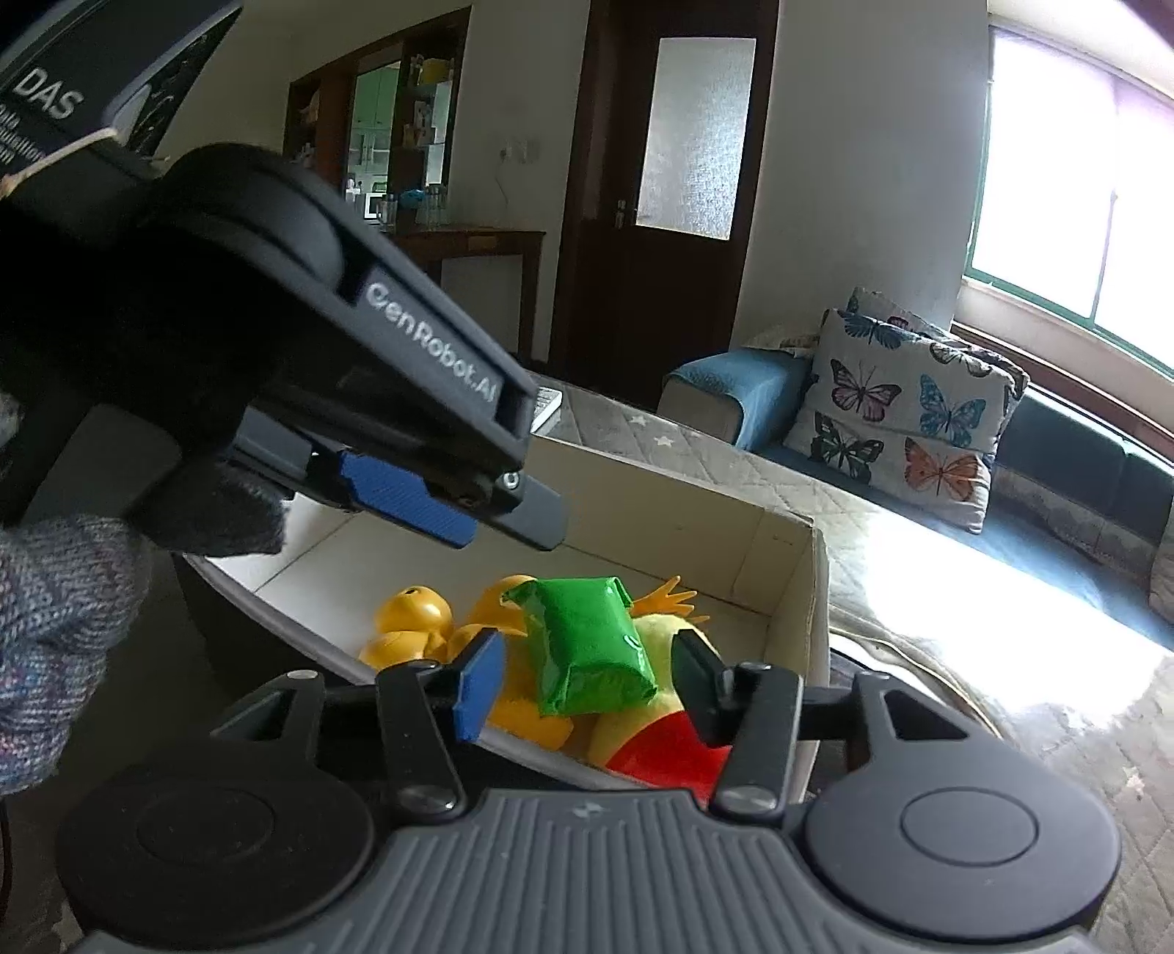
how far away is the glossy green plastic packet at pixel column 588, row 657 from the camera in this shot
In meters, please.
0.172 meters
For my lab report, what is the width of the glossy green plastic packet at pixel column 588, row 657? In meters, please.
0.037 meters
